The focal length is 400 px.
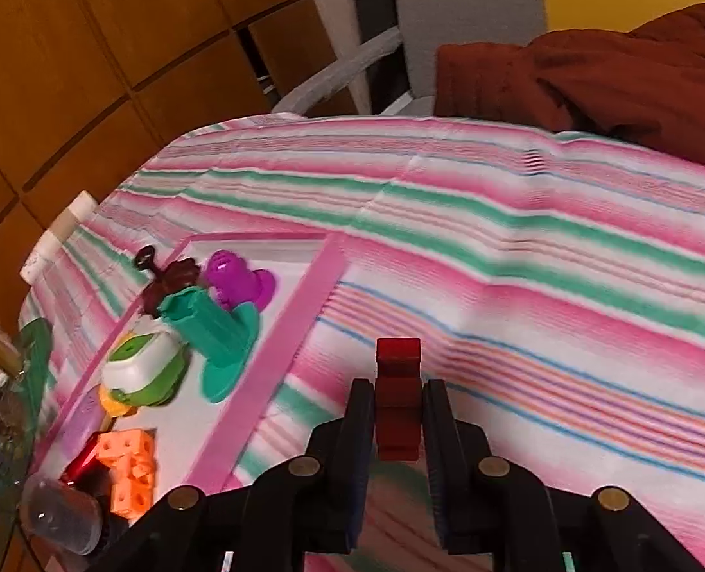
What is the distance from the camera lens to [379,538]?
0.500ft

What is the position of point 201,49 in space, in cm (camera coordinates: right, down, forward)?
(-45.7, -67.6, 93.5)

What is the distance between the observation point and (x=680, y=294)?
0.540 feet

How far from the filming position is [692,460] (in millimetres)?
113

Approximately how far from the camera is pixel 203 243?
356 millimetres

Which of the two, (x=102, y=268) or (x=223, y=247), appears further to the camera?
(x=102, y=268)

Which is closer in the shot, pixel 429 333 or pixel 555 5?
pixel 429 333

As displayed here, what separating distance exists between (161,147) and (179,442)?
948mm

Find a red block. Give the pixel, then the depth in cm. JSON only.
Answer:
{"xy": [399, 403], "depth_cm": 11.8}

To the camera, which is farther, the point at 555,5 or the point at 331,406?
the point at 555,5

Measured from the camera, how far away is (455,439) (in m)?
0.09

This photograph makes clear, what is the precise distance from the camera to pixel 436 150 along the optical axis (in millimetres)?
339

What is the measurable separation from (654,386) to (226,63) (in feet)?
4.10

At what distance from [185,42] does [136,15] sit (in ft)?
0.59

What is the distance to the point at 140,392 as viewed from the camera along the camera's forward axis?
0.22 m

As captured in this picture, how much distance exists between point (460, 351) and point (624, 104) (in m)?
0.26

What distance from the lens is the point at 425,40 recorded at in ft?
2.66

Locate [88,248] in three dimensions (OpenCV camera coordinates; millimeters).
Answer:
(-473, -65, 588)
